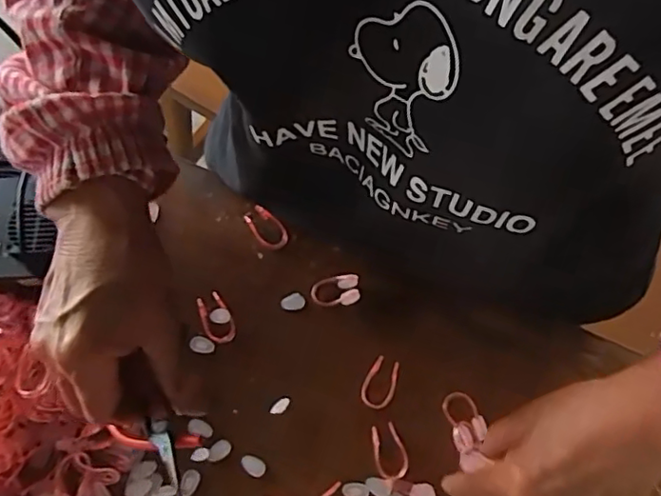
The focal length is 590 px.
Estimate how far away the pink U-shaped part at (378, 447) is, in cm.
39.9
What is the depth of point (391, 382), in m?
0.412
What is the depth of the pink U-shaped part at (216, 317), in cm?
43.0
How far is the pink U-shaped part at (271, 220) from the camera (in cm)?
45.8
